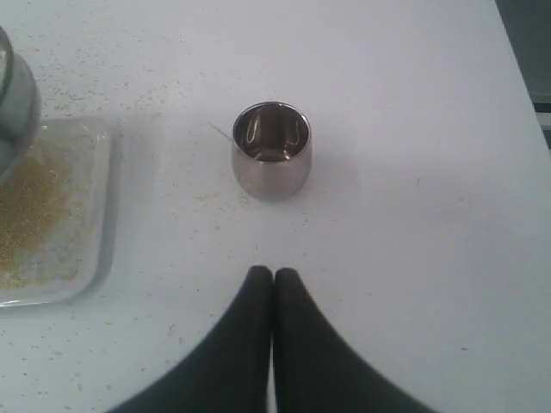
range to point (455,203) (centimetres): 41.1
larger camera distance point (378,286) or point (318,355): point (378,286)
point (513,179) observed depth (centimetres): 42.4
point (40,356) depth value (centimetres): 34.6
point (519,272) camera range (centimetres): 37.5
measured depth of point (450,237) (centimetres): 39.3
